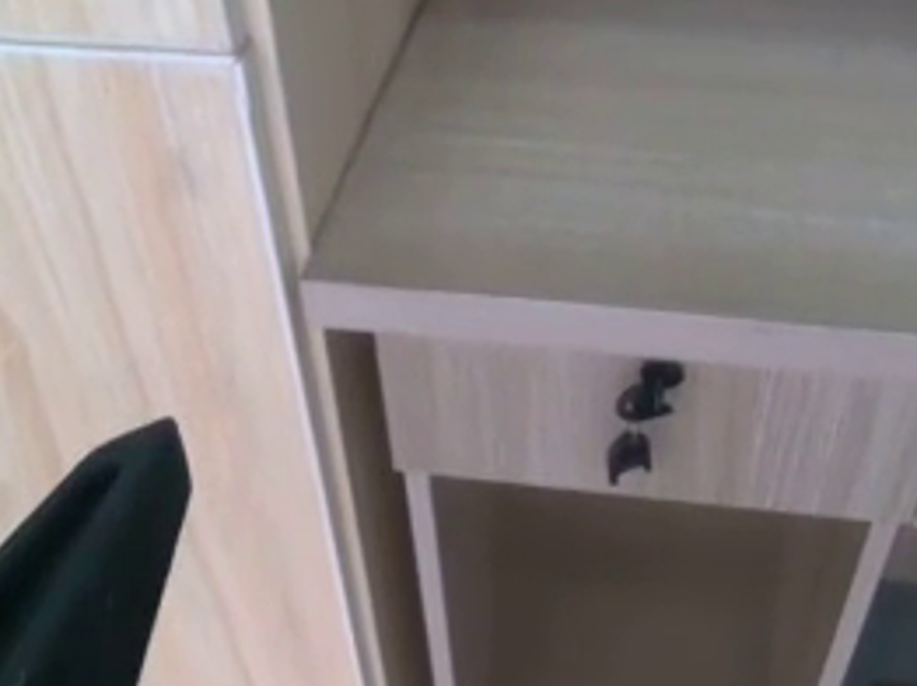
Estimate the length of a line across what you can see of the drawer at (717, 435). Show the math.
Real size ≈ 25.6 cm
Edge pixels: (387, 405), (910, 453)
Size in the image = sqrt((910 - 387)^2 + (453 - 405)^2) = 525 px
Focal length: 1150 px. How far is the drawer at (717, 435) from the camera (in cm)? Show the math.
Distance = focal length * real size / size in the image = 1150 * 25.6 / 525 = 56.1 cm
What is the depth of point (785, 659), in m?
0.88
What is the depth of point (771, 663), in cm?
95.2
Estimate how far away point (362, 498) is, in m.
0.64
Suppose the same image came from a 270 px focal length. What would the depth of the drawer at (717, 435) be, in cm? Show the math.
Distance = focal length * real size / size in the image = 270 * 25.6 / 525 = 13.2 cm
